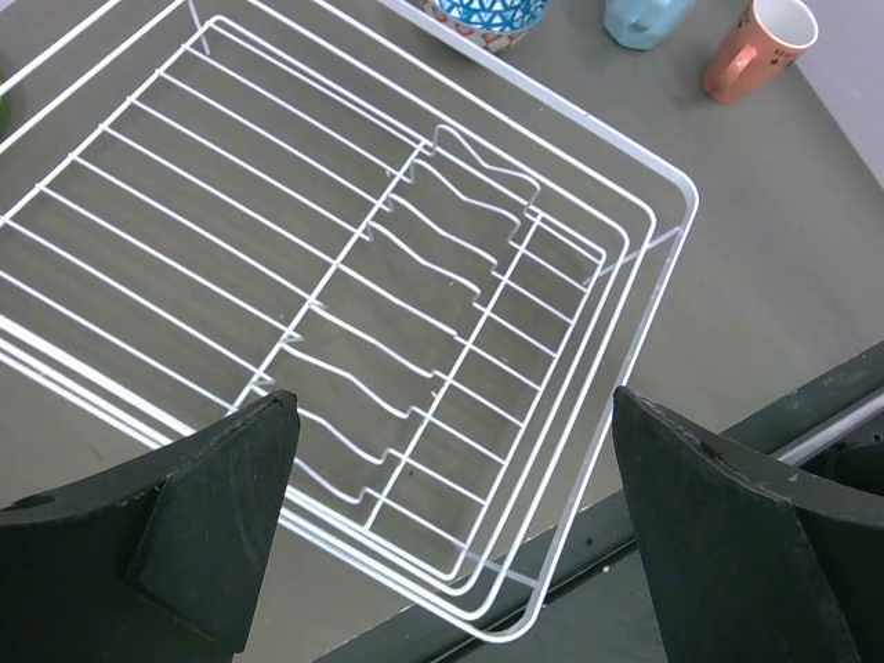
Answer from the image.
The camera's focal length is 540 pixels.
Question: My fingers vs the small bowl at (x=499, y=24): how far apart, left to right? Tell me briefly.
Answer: About 3.7 centimetres to the right.

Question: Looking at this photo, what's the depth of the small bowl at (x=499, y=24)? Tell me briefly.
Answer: It's about 44.9 centimetres away.

